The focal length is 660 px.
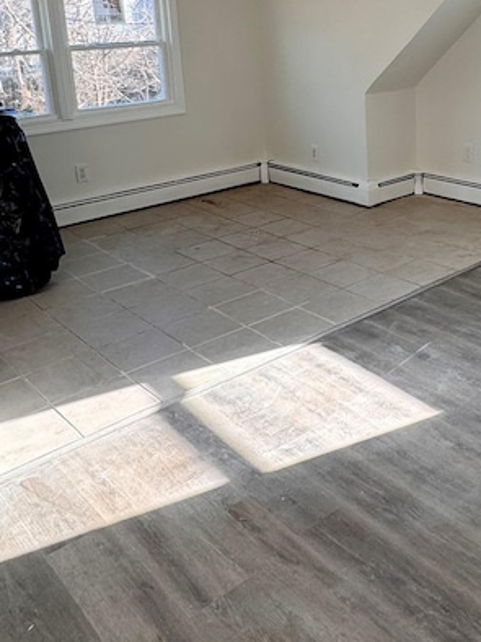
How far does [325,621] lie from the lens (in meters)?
1.81

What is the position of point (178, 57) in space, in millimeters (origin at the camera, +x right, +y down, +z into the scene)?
(-487, -2055, 4985)

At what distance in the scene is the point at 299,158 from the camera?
5.37 m

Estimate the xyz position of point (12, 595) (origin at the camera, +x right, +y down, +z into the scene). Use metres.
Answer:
(-0.57, 0.69, 2.03)

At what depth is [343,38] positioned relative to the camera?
14.5 feet

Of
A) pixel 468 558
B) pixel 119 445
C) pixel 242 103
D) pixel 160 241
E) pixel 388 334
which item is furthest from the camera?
pixel 242 103

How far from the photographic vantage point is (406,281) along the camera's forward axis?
11.7 feet

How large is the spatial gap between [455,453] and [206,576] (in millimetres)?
893

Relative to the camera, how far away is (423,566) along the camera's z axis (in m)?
1.91

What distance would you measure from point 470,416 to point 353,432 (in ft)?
1.46

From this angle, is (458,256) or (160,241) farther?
(160,241)

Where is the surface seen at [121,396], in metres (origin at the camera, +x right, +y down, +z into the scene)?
(-0.45, 0.27, 2.84)

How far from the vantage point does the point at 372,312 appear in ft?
10.8

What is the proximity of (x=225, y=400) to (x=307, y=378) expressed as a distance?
1.13 ft

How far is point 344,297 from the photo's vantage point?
347 centimetres

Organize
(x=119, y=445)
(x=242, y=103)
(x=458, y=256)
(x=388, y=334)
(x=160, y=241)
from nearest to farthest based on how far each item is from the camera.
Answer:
(x=119, y=445) < (x=388, y=334) < (x=458, y=256) < (x=160, y=241) < (x=242, y=103)

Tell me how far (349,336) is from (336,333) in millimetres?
71

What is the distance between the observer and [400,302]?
335 centimetres

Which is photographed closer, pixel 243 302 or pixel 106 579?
pixel 106 579

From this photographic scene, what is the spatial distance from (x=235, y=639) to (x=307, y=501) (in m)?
0.49

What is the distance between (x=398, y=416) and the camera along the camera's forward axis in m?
2.51

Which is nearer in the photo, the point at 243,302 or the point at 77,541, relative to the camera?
the point at 77,541

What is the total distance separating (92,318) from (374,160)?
2381 millimetres
